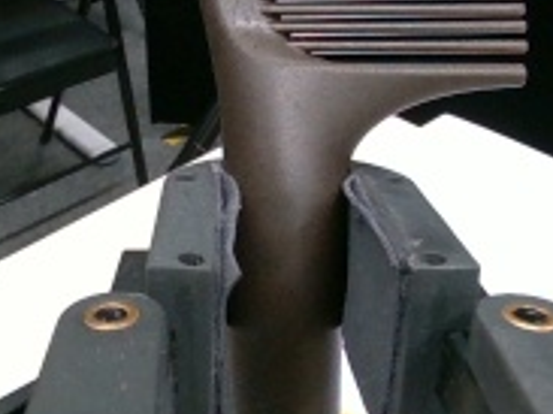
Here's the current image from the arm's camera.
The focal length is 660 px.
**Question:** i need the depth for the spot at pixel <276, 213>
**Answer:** 10.1 cm from the camera.

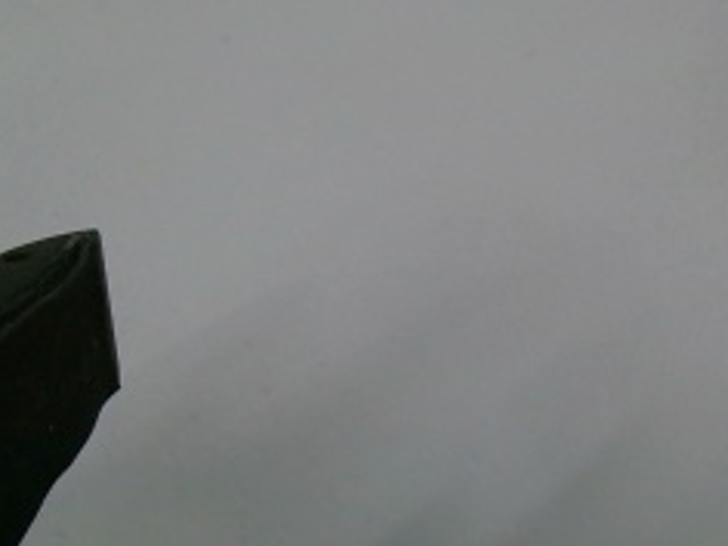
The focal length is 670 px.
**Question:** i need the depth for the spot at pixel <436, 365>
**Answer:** 16.1 cm from the camera.

